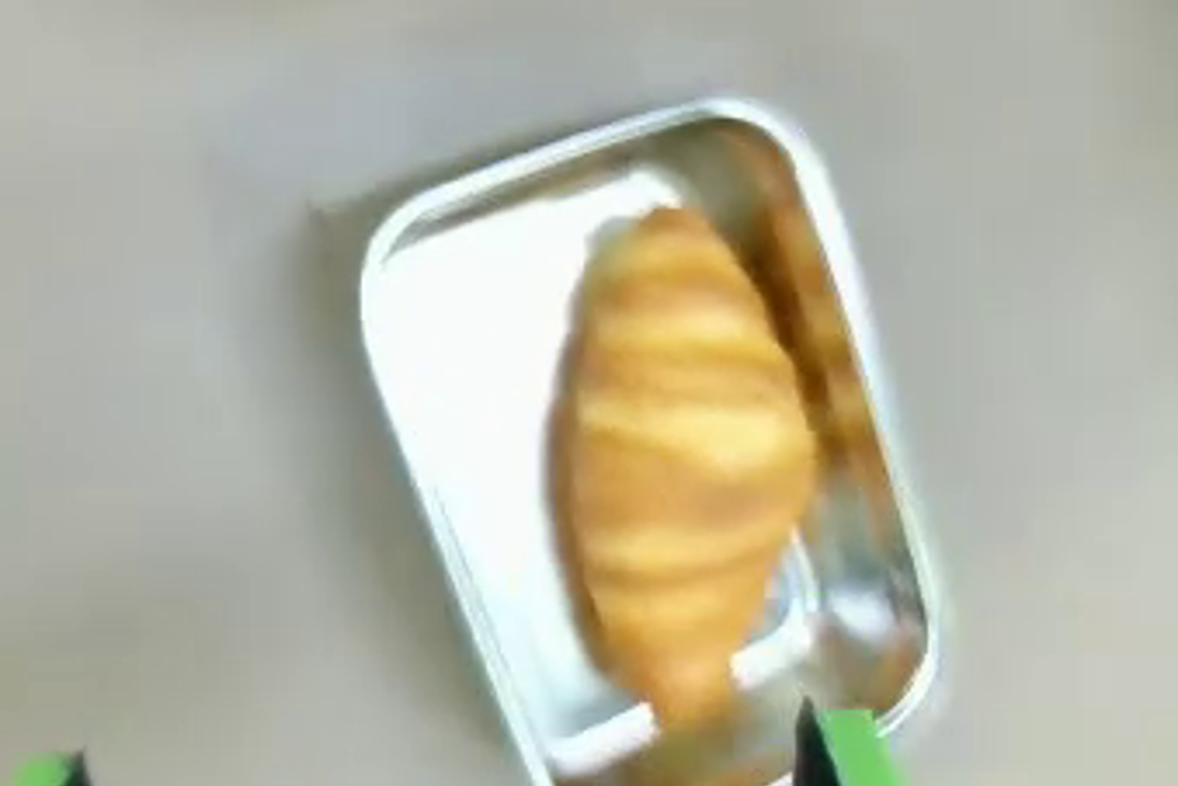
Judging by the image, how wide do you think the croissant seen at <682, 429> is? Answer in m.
0.072 meters

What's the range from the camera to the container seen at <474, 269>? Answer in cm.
34.6 centimeters

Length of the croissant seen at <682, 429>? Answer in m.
0.148 meters

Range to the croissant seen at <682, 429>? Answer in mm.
323 millimeters

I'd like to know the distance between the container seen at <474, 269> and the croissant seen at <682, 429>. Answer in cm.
7.4 centimeters

